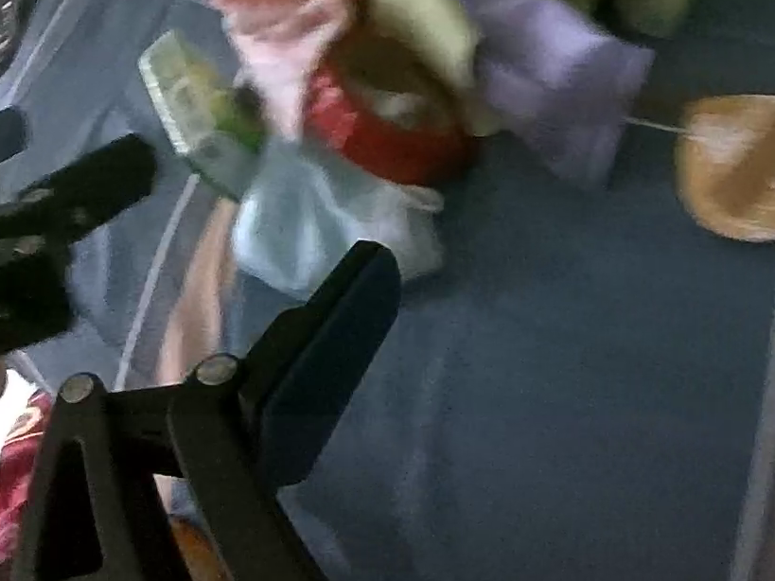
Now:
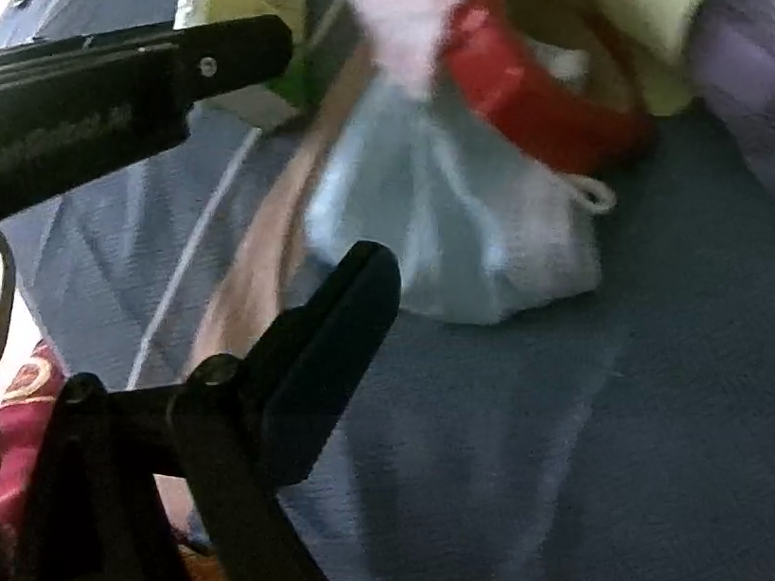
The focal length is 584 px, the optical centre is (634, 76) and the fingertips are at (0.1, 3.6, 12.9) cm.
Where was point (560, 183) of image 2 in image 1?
[400, 193]
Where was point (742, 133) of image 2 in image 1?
[533, 141]
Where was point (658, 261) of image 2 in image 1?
[484, 245]
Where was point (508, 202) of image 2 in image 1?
[365, 211]
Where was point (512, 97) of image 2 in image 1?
[350, 135]
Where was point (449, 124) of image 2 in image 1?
[319, 158]
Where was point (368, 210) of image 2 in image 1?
[273, 229]
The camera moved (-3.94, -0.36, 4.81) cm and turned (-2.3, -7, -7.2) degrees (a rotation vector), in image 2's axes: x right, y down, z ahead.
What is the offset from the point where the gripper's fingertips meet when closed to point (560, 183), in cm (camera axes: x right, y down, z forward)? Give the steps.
Match in image 1: (400, 193)
Lens distortion: too large to triangulate
Depth ≈ 13.2 cm
Right of the camera = (x − centre x) × depth / focal length = (560 − 634) × 13.2 / 584 = -1.7 cm
Down from the camera = (y − centre y) × depth / focal length = (183 − 76) × 13.2 / 584 = 2.4 cm
Offset = (right, down, depth) − fingertips = (-1.7, 2.4, 13.2) − (0.1, 3.6, 12.9) = (-1.8, -1.2, 0.3) cm
Between the fingers? maybe
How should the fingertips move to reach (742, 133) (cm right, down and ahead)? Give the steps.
Match in image 1: (533, 141)
Lens distortion: small
With the camera's turn undone = (533, 141) rotated by (2.3, 7, 7.2) degrees = (600, 108)
Disparity in x = 600 − 742 = -142 px
Pixels from centre = 600 − 634 = -34 px
Depth = (focal length × move right − pixels from centre × move ahead) / disparity = (584 × (-3.94) − (-34) × 4.81) / (-142) = (-2300.96 − (-163.54)) / (-142) = -2137.42 / (-142) = 15.1 cm
Right of the camera = (x − centre x) × depth / focal length = (742 − 634) × 15.1 / 584 = 2.8 cm
Down from the camera = (y − centre y) × depth / focal length = (133 − 76) × 15.1 / 584 = 1.5 cm
Offset = (right, down, depth) − fingertips = (2.8, 1.5, 15.1) − (0.1, 3.6, 12.9) = (2.7, -2.1, 2.2) cm
Between the fingers? no
